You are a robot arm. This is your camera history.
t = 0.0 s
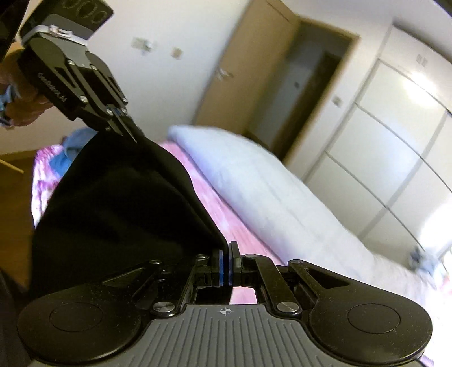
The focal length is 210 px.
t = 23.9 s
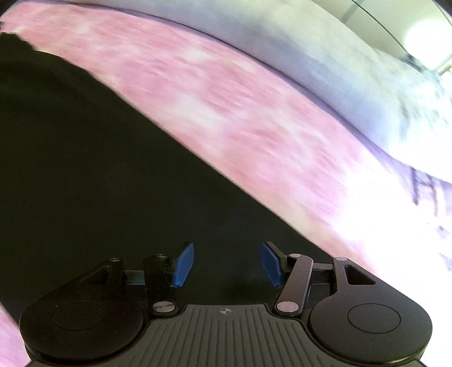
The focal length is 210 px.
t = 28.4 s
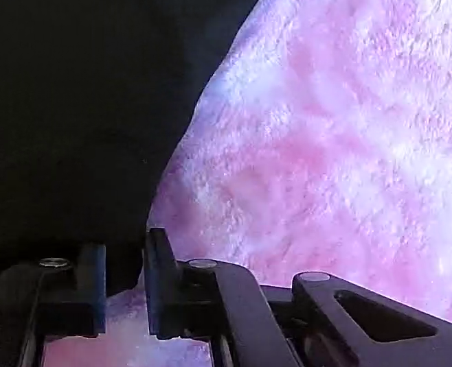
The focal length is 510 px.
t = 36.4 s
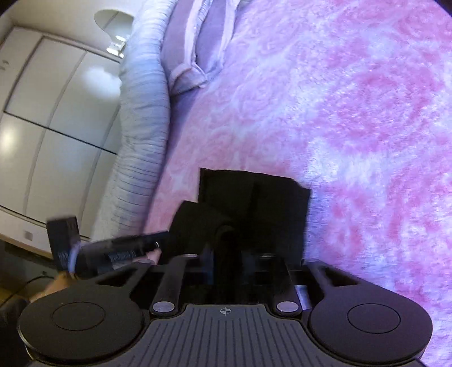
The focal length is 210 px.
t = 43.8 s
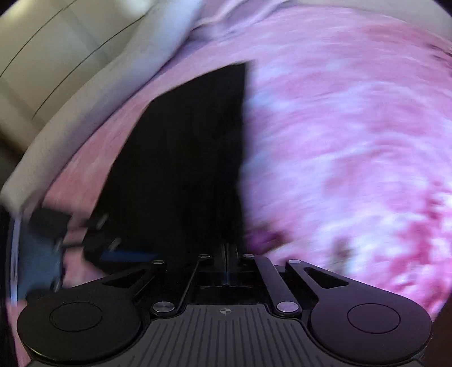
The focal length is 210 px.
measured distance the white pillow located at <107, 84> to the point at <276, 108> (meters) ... 0.57
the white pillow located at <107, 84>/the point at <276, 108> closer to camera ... point at <276, 108>
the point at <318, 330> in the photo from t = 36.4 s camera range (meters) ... 0.05
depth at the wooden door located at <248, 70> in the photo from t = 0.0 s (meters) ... 1.90
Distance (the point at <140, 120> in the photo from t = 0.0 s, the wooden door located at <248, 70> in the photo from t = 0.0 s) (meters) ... 1.21
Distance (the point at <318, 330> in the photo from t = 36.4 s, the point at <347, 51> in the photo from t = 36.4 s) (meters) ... 0.29
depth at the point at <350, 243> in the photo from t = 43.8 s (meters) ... 0.18
